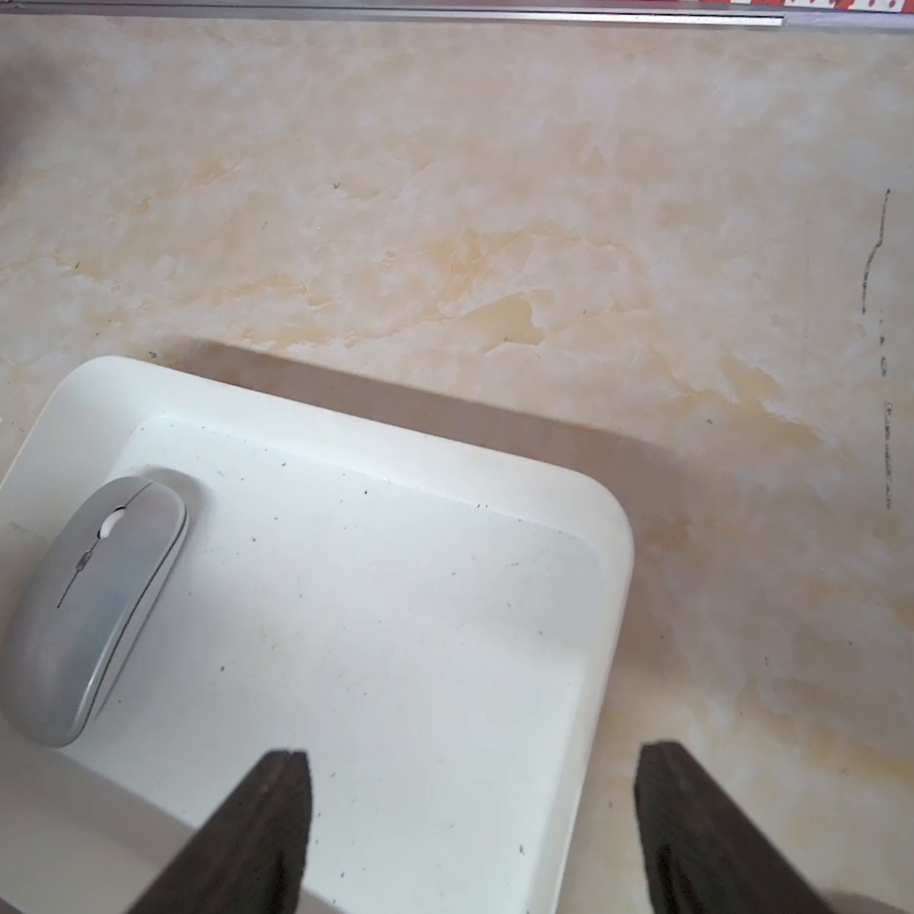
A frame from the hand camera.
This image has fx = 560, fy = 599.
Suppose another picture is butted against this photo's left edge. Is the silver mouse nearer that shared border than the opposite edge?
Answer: Yes
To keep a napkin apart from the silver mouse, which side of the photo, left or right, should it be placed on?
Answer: Right
